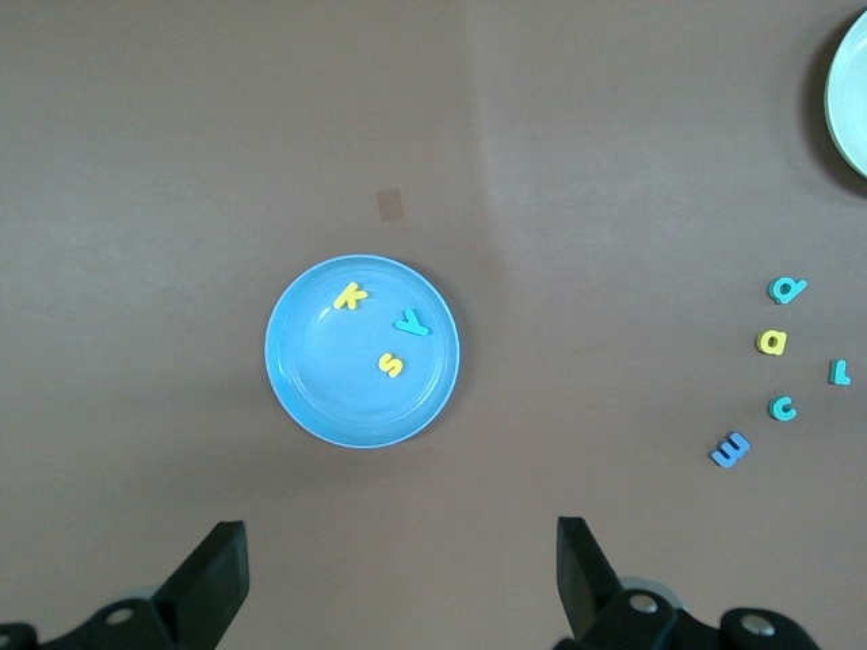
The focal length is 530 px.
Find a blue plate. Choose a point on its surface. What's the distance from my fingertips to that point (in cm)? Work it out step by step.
Where the fingertips would meet: pixel (404, 529), depth ≈ 16.4 cm
Blue plate: pixel (362, 348), depth ≈ 54.9 cm
Ahead = object depth - fingertip depth = 54.9 - 16.4 = 38.5 cm
Right of the fingertips ≈ -6.8 cm
Down from the fingertips ≈ -4.4 cm
Straight-line distance = √(ahead² + right² + down²) = √(38.5² + (-6.8)² + (-4.4)²) = 39.3 cm
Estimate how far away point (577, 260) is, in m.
0.540
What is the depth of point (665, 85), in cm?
52.2
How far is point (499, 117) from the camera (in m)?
0.529
